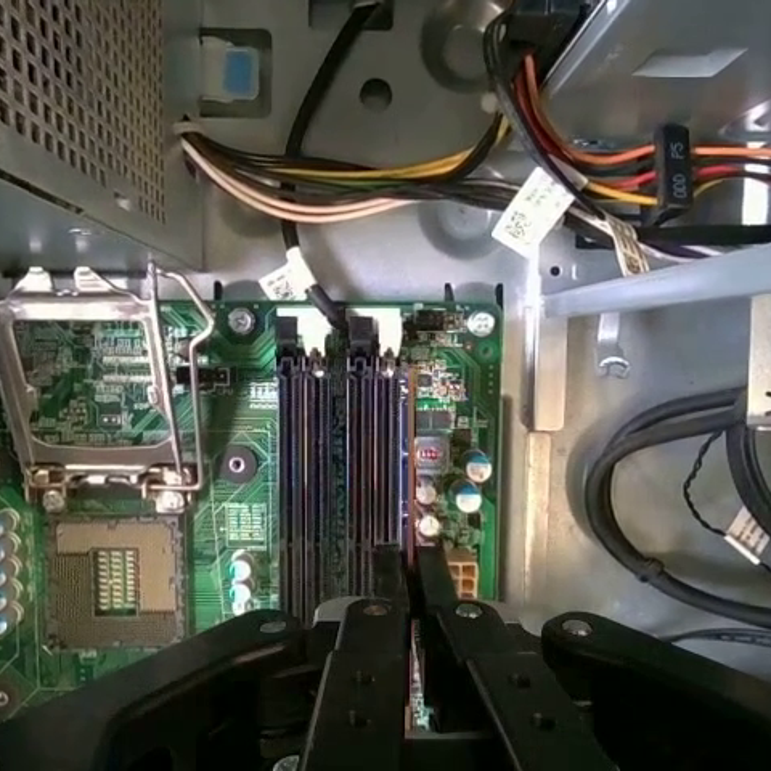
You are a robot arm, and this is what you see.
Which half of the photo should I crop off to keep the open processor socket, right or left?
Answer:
Right
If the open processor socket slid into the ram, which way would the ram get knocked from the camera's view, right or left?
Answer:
Right
